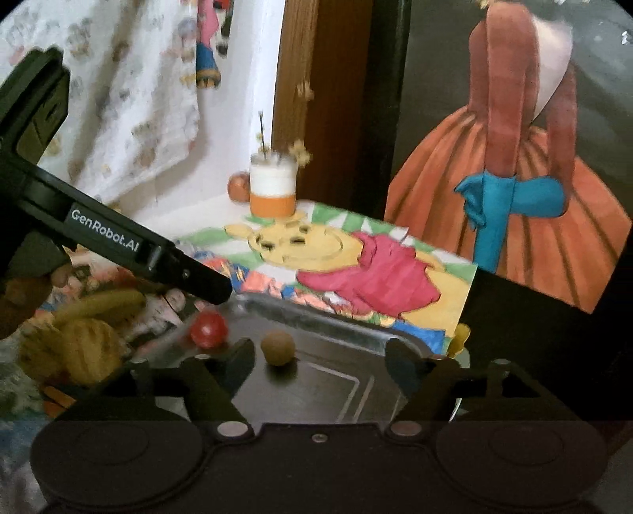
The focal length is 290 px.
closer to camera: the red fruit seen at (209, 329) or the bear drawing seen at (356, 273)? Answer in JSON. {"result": "red fruit"}
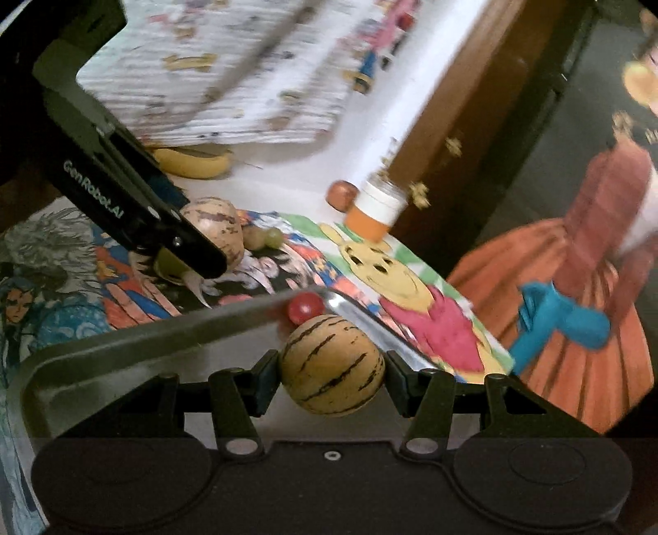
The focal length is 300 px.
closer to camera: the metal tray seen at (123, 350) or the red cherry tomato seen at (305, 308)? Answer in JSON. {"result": "metal tray"}
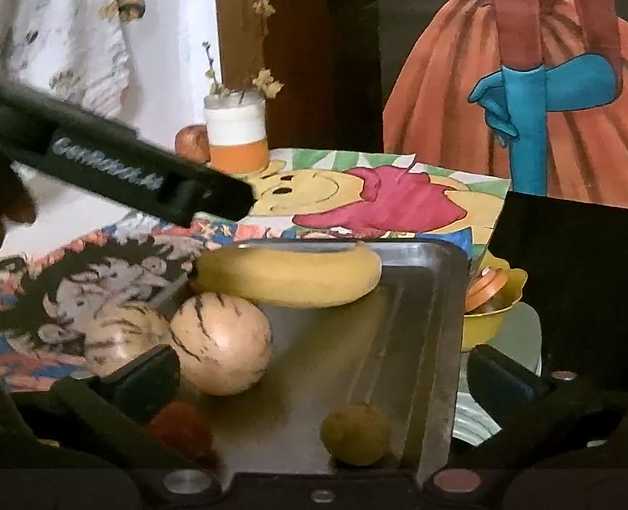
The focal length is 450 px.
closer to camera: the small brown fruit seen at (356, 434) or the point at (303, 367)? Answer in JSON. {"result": "small brown fruit seen at (356, 434)"}
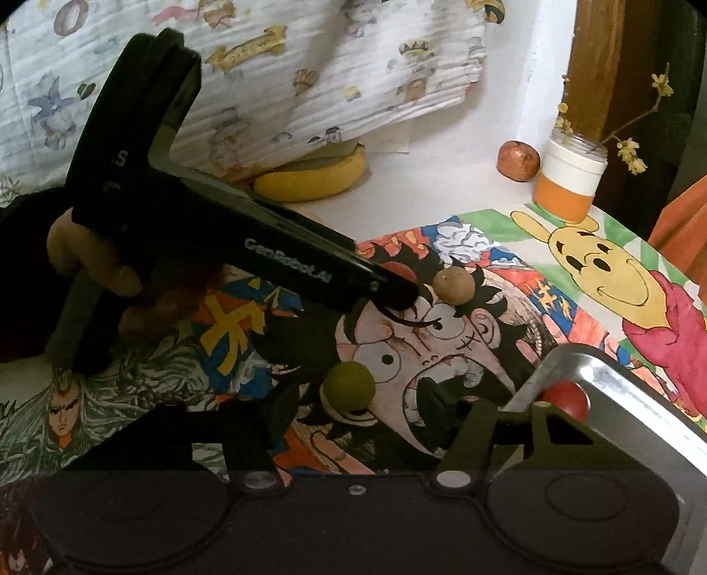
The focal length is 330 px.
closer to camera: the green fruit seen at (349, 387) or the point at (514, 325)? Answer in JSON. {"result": "green fruit seen at (349, 387)"}
